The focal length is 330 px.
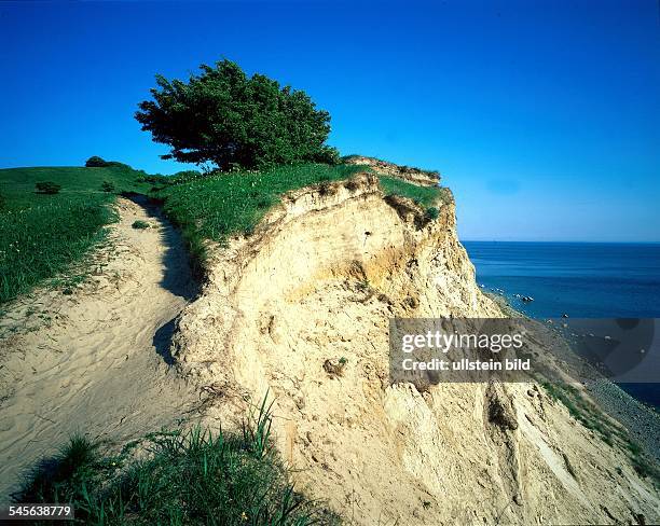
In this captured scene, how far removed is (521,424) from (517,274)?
219 ft

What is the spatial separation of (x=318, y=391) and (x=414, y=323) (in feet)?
16.7

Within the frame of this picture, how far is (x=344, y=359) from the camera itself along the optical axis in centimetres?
943

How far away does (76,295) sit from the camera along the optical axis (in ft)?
26.8

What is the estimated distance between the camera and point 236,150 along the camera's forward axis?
1828cm

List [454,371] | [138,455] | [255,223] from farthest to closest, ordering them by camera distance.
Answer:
[454,371], [255,223], [138,455]

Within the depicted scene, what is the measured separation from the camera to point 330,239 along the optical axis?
37.7 feet

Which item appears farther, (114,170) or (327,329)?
(114,170)

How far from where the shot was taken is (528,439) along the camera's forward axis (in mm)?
12555

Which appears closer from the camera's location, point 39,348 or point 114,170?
point 39,348

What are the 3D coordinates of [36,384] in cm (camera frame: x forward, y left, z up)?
(617, 549, -227)

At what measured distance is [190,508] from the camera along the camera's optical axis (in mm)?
3307

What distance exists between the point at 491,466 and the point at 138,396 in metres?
10.7

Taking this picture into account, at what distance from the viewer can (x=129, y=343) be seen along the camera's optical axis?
23.6 feet

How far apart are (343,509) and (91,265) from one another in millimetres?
8883

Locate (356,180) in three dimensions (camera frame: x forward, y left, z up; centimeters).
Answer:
(1241, -99, 310)

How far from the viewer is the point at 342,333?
10000 millimetres

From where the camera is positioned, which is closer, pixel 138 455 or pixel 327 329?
pixel 138 455

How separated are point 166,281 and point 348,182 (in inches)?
276

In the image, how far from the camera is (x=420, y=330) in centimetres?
1223

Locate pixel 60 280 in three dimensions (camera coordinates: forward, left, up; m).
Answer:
(8.41, 6.85, -0.45)

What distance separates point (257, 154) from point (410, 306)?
11738 mm

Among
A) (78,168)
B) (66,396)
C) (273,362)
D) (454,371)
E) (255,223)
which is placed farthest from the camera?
(78,168)
